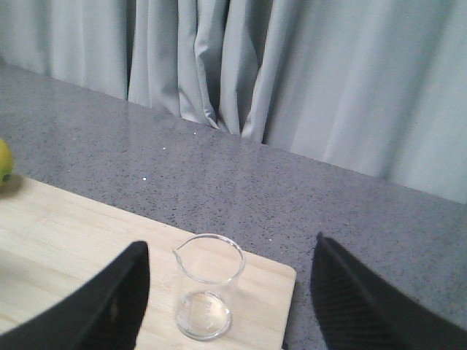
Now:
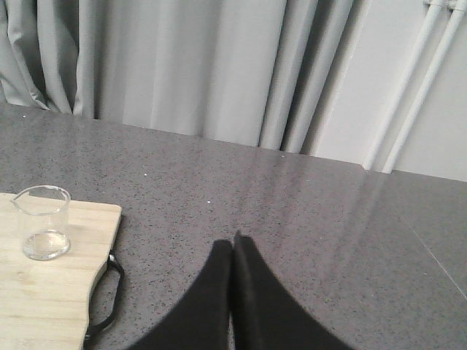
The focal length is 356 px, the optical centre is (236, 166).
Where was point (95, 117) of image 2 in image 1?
[263, 142]
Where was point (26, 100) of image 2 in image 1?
[199, 117]
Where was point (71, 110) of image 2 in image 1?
[240, 132]
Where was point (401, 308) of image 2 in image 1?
out of view
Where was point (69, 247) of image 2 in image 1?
[230, 325]
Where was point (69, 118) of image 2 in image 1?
[237, 140]
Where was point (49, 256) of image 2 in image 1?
[206, 336]
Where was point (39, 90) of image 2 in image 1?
[213, 108]
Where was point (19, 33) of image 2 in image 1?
[205, 46]
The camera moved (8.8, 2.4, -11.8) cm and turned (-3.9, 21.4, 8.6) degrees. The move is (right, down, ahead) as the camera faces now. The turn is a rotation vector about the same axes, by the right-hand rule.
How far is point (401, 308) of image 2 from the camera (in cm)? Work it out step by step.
Match in image 1: out of view, so can't triangulate
Estimated depth ≈ 43.1 cm
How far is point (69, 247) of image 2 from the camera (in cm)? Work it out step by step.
Match in image 1: (230, 325)
Lens distortion: small
With the camera's turn undone = (230, 325) rotated by (3.9, -21.4, -8.6) degrees = (116, 315)
Shift in y = 315 − 247 = 68 px
Pixels from centre = 315 − 166 = 149 px
Depth = (focal length × move down − pixels from centre × move ahead) / shift = (356 × 2.4 − 149 × (-11.8)) / 68 = (854.4 − (-1758.2)) / 68 = 2612.6 / 68 = 38.4 cm
